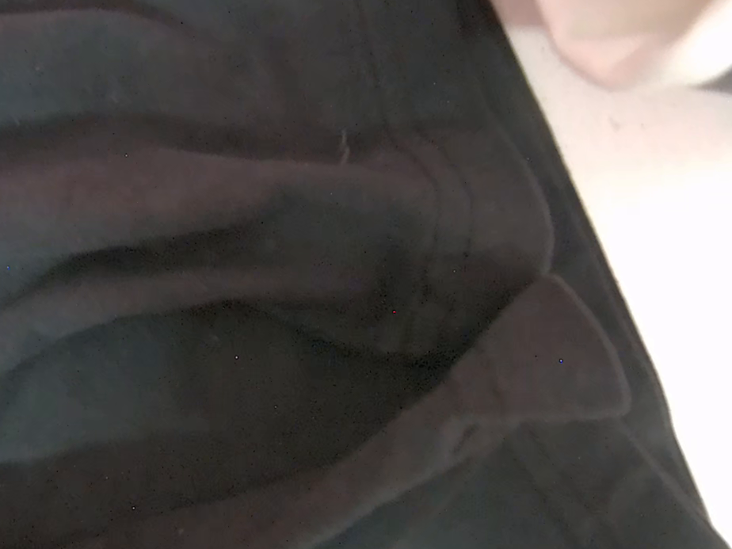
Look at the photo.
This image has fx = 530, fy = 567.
In this image, the depth of the spot at pixel <98, 470> is roughly 12.3 cm.
From where the picture was taken, the spot at pixel <711, 451> is about 13.4 cm away.
Seen from the camera, the spot at pixel <637, 234> lies at a depth of 13.6 cm.
The spot at pixel <503, 74> appears at a camera distance of 13.5 cm.
As the crow flies, the spot at pixel <503, 74> to the spot at pixel <269, 5> is 5.9 cm.
The distance of the spot at pixel <711, 451> from the spot at pixel <98, 470> is about 14.6 cm.
Straight-line distance, the spot at pixel <637, 234> to the spot at pixel <214, 419>: 10.8 cm.
From the lens, the spot at pixel <337, 78> is about 13.3 cm away.
